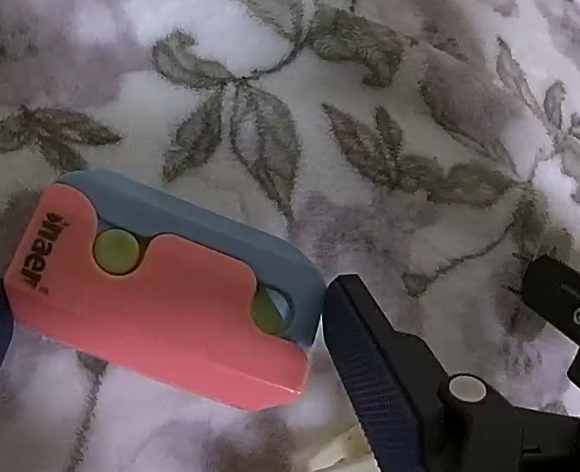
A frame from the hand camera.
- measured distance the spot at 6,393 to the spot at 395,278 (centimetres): 11.8
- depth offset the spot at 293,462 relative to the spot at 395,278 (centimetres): -2.7
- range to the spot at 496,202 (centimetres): 19.5
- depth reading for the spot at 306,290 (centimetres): 12.5
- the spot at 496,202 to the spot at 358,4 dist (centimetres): 9.1
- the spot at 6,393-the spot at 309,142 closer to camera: spot at 6,393
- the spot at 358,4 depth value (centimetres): 18.7
